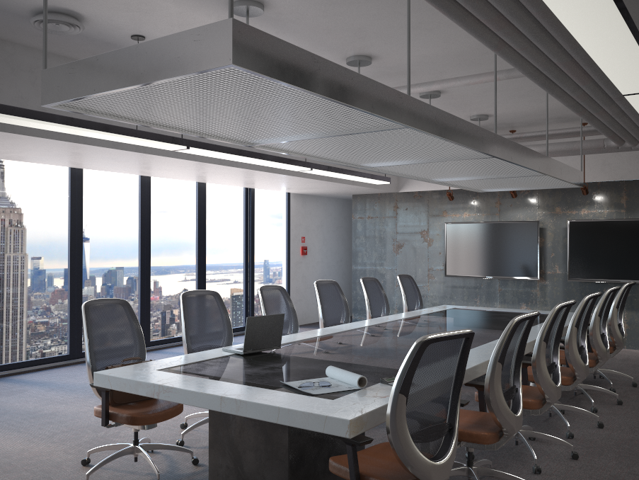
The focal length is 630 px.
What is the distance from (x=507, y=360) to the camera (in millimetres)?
3884

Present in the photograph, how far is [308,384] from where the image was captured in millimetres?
3508

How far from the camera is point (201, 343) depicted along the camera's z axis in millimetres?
5218

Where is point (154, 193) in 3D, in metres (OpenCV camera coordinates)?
(-2.47, -0.69, 9.38)

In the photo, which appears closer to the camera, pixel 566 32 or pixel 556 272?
pixel 566 32

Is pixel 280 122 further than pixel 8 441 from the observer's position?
No

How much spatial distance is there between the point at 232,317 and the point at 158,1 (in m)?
6.90

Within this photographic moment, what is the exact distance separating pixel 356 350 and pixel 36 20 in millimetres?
3536

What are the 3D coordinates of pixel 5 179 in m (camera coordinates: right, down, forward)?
(-3.76, -0.72, 7.49)

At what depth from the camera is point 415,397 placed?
9.75 feet

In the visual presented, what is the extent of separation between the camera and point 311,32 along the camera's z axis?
5291 millimetres

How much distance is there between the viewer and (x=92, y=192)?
848cm

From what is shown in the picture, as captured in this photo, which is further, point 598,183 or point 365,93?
point 598,183

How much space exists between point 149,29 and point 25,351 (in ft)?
14.9

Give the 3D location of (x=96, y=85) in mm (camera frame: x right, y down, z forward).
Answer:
(-1096, -760, 3078)

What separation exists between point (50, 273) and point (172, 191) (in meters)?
2.36

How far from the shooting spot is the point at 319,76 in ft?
10.2

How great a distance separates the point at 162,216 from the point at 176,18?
4893 mm

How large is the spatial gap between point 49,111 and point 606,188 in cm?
790

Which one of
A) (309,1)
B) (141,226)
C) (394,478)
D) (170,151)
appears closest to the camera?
(394,478)

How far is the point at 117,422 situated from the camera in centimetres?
408

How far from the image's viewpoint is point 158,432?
5.19 meters

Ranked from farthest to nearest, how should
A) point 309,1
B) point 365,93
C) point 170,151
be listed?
point 170,151 > point 309,1 > point 365,93
